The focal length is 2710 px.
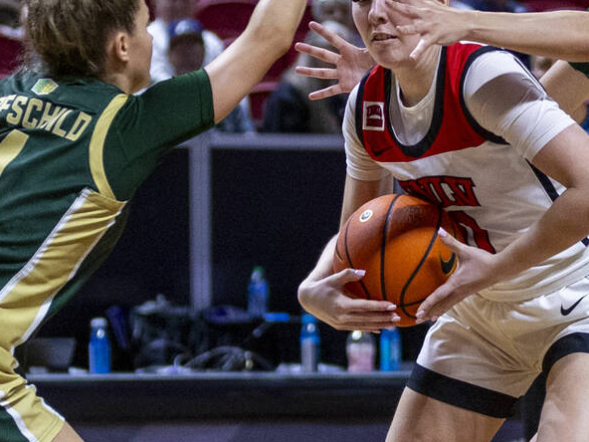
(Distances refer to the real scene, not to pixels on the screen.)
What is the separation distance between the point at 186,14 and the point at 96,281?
10.4ft

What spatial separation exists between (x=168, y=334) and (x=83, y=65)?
6.16 meters

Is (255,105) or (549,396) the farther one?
(255,105)

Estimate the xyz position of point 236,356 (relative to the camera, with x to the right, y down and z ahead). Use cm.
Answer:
(-25, 58, 1154)

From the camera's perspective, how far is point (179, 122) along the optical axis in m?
5.92

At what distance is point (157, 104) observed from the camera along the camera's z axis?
5931 mm

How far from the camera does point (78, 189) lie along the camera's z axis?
581 cm

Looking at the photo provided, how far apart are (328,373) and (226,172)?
9.60 feet

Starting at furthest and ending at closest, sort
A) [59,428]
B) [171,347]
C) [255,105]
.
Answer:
[255,105] > [171,347] > [59,428]

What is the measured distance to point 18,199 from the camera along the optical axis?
5.76 m

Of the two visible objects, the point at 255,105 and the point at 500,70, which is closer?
the point at 500,70

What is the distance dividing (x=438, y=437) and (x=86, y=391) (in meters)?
3.25

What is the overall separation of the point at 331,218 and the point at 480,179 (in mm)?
6729

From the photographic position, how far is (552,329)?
6.50 metres

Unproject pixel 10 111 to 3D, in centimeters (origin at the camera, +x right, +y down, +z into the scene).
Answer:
(-62, -24, 590)

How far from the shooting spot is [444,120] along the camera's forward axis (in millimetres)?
6235

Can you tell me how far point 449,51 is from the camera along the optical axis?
6.31m

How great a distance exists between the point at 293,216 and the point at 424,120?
6744 millimetres

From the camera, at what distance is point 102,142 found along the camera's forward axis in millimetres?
5822

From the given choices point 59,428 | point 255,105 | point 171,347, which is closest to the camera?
point 59,428

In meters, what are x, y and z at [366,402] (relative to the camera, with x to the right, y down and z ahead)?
(0.27, 0.68, 10.16)

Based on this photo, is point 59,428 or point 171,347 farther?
point 171,347

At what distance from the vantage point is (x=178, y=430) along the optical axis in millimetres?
9849
